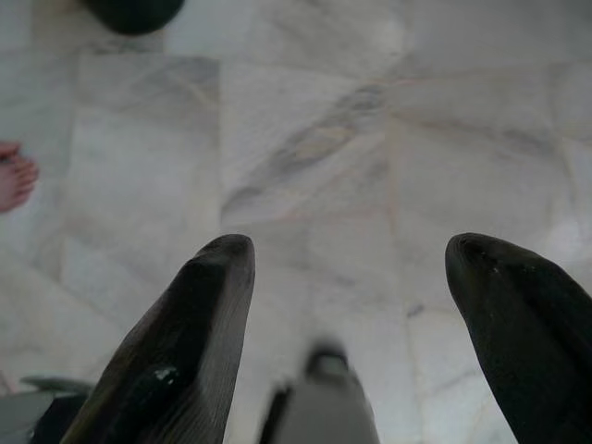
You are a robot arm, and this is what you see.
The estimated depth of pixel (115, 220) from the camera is seven hundred sixty-six millimetres.
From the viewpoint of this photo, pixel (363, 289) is six hundred forty-two millimetres away.
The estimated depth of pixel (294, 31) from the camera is eight hundred four millimetres.
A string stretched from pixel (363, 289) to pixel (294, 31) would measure five hundred fifty-eight millimetres.
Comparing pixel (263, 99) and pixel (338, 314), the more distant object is pixel (263, 99).
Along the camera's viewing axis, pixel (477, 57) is eight hundred twelve millimetres out.
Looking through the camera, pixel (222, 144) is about seven hundred fifty-nine millimetres away.
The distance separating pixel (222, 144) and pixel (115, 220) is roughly two hundred sixty-eight millimetres.
